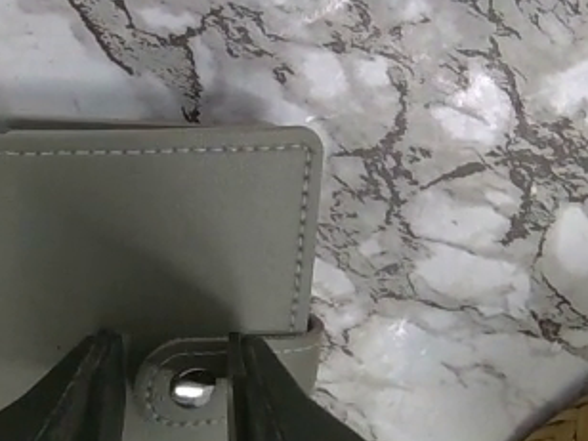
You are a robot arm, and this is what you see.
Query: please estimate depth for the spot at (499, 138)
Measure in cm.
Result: The z-distance from the camera to the spot at (499, 138) is 17.4 cm.
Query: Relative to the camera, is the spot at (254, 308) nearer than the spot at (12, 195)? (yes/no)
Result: no
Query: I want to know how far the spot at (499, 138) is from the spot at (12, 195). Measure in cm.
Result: In the real scene, the spot at (499, 138) and the spot at (12, 195) are separated by 10.6 cm, point to point.
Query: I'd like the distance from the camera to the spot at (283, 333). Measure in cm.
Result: The spot at (283, 333) has a depth from the camera of 15.5 cm.
